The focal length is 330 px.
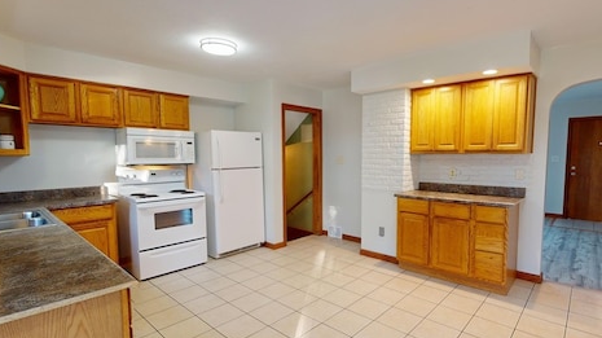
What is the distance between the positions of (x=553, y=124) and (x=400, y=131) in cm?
433

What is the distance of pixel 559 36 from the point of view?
2.65 m

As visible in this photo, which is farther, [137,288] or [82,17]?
[137,288]

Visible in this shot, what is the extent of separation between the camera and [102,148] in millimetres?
3996

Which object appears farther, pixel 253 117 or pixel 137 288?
pixel 253 117

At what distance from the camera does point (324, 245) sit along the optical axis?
15.4ft

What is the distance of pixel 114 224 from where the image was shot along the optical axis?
3531 millimetres

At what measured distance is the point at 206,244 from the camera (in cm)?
411

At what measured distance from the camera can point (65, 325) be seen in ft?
3.86

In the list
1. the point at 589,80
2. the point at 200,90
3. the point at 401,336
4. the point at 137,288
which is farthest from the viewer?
the point at 200,90

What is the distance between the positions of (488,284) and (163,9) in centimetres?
357

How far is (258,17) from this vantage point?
2.52 metres

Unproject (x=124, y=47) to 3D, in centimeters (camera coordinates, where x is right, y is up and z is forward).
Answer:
(-164, 115, 333)

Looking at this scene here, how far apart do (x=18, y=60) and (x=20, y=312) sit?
10.2 feet

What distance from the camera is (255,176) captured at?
4.52 m

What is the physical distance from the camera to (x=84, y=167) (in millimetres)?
3905

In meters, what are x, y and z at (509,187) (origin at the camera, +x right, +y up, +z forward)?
(2.22, -0.19, 3.23)

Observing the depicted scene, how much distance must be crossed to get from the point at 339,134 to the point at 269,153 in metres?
1.18

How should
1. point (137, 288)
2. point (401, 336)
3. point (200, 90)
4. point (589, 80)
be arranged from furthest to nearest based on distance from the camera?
1. point (200, 90)
2. point (137, 288)
3. point (589, 80)
4. point (401, 336)

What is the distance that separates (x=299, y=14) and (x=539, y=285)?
132 inches

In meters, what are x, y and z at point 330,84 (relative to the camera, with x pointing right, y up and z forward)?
(0.46, 1.21, 4.74)

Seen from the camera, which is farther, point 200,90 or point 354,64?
point 200,90

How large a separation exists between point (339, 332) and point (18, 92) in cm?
357
